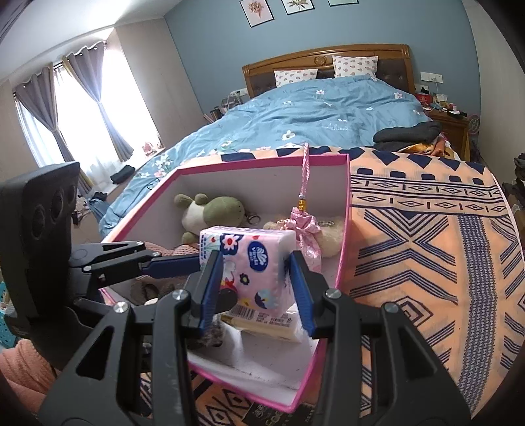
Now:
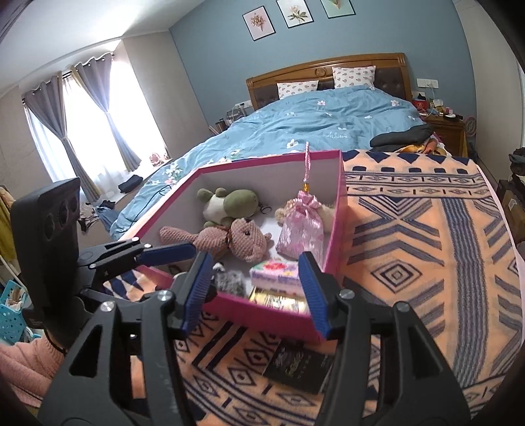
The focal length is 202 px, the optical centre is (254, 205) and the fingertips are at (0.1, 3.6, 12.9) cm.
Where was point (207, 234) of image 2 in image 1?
[183, 251]
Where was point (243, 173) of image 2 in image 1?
[228, 176]
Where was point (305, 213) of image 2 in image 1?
[300, 239]
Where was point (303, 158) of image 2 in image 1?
[300, 163]
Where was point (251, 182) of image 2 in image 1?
[237, 187]
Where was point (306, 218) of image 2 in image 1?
[300, 244]
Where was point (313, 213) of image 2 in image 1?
[310, 238]
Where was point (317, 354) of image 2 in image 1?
[300, 407]
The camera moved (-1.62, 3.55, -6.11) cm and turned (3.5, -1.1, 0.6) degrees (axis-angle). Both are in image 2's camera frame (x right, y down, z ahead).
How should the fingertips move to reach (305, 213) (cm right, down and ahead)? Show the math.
Same point in image 1: (300, 239)
Lens distortion: small
With the camera's turn undone = (300, 239) rotated by (-3.5, 1.1, -0.6) degrees = (305, 252)
Disparity in y = 252 - 213 = 39 px
Pixels from centre = 252 - 205 = 47 px
Depth = (focal length * move down - pixels from centre * move ahead) / disparity = (202 * 3.55 - 47 * (-6.11)) / 39 = (717.1 - (-287.17)) / 39 = 1004.27 / 39 = 25.8 cm
Right of the camera ≈ 6.8 cm
Down from the camera ≈ 1.1 cm
Offset = (right, down, depth) - fingertips = (6.8, 1.1, 25.8) - (0.1, 3.6, 12.9) = (6.7, -2.5, 12.9) cm
Is that point where the fingertips would close? no
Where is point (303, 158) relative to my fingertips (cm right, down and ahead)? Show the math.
Same point in image 1: (300, 163)
Lens distortion: too large to triangulate
Depth ≈ 30.2 cm
Right of the camera ≈ 7.7 cm
Down from the camera ≈ -7.4 cm
Offset = (right, down, depth) - fingertips = (7.7, -7.4, 30.2) - (0.1, 3.6, 12.9) = (7.6, -11.0, 17.3) cm
Is that point where the fingertips would close? no
